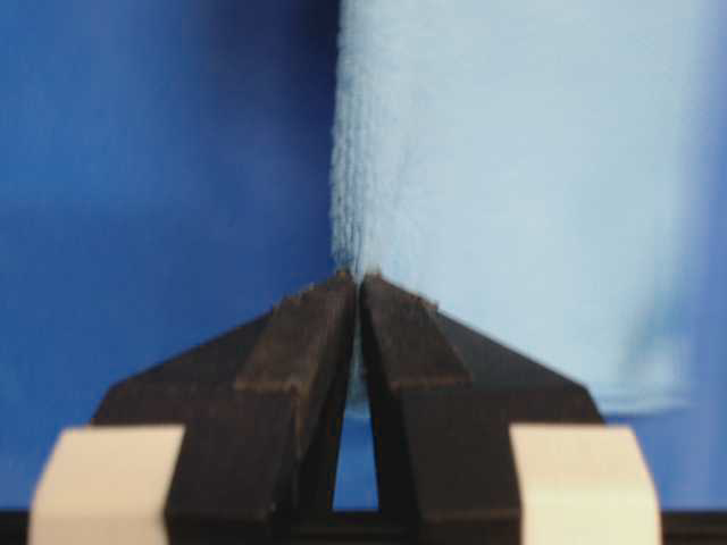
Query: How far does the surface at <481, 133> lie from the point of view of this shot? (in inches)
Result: Roughly 8.9 in from the viewpoint.
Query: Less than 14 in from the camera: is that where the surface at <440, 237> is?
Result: Yes.
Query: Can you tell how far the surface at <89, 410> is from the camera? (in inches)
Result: That's 9.0 in.
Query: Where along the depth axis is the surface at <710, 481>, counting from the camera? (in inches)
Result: 8.8 in, roughly.
